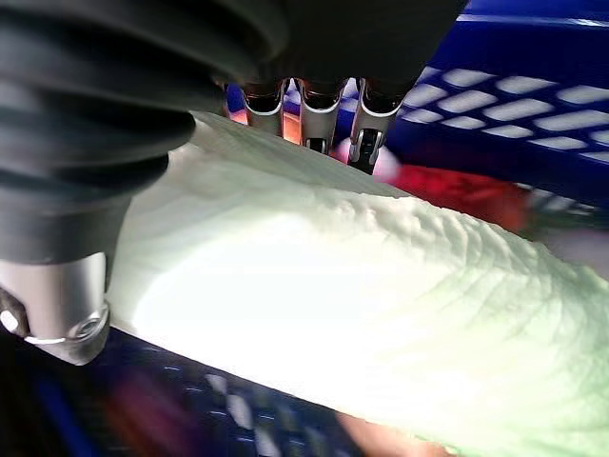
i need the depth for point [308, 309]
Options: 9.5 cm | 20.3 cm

9.5 cm

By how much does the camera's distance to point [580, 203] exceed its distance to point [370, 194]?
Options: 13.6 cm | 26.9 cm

13.6 cm

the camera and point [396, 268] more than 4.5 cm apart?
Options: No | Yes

Yes

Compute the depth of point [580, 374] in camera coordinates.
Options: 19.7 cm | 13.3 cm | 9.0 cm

9.0 cm

